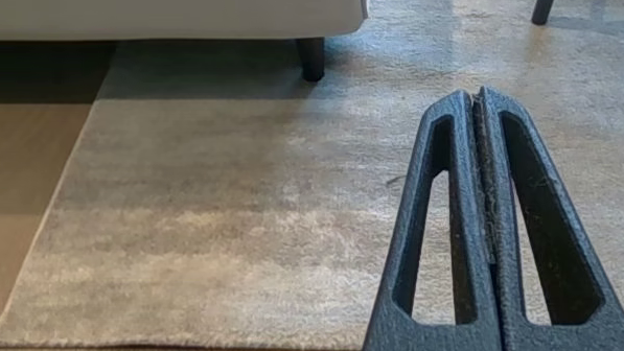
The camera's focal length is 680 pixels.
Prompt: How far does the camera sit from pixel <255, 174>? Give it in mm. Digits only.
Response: 976

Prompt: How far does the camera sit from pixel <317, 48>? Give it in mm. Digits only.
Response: 1045

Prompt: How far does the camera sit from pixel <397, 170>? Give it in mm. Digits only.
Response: 949

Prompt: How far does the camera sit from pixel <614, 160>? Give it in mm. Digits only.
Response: 905

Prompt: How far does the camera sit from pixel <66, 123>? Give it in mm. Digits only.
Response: 1095

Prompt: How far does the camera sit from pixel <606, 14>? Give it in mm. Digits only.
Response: 1094

